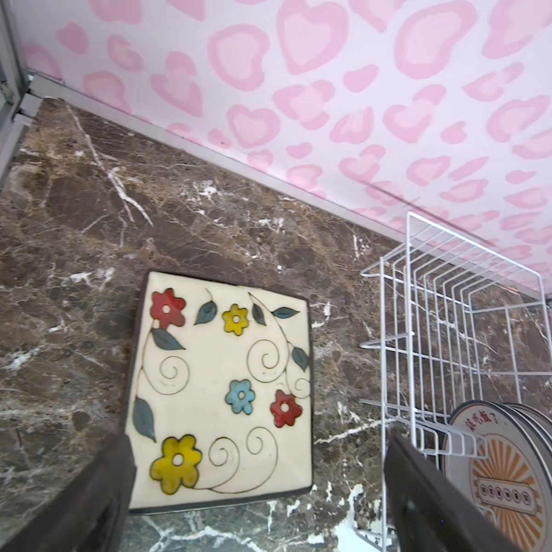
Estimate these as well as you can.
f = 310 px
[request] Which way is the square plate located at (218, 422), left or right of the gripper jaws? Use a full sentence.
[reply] In the photo, the square plate located at (218, 422) is found to the left of the gripper.
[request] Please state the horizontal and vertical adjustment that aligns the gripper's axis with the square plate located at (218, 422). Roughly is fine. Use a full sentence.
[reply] To line the gripper up with the square plate located at (218, 422) in its own frame, it should move 4 cm left and 19 cm down.
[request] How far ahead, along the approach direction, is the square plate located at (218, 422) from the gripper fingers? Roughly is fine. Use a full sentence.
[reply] The forward distance from the fingertips along the gripper's axis to the square plate located at (218, 422) is 17 cm.
